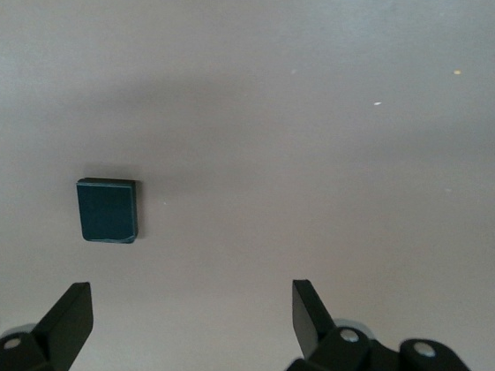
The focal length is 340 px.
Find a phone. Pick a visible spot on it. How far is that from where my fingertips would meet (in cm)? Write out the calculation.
Where the fingertips would meet: pixel (192, 287), depth ≈ 16.4 cm
Phone: pixel (108, 209), depth ≈ 43.2 cm
Ahead = object depth − fingertip depth = 43.2 − 16.4 = 26.8 cm
Right of the fingertips ≈ -12.3 cm
Down from the fingertips ≈ -0.1 cm
Distance = √(ahead² + right² + down²) = √(26.8² + (-12.3)² + (-0.1)²) = 29.5 cm
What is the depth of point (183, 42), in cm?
37.6
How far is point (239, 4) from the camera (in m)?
0.36
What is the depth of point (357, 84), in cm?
37.2
